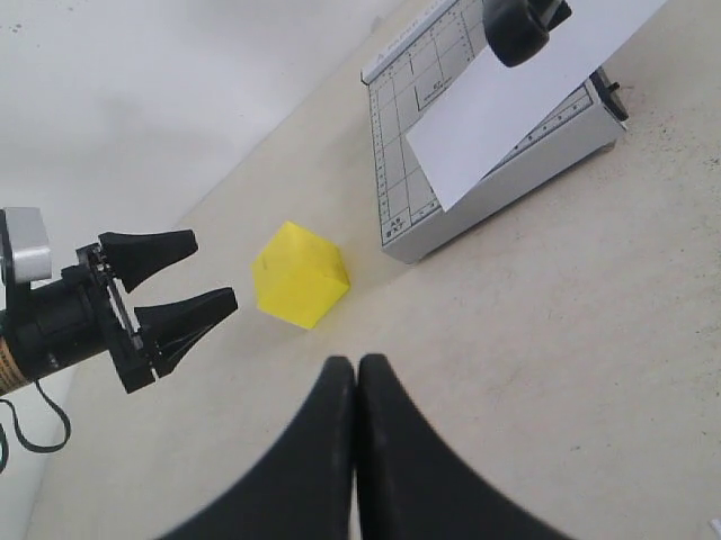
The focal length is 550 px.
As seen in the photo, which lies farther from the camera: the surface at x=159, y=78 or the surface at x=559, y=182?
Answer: The surface at x=159, y=78
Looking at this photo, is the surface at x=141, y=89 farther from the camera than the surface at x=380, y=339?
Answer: Yes
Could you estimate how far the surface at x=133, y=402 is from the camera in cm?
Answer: 77.2 centimetres
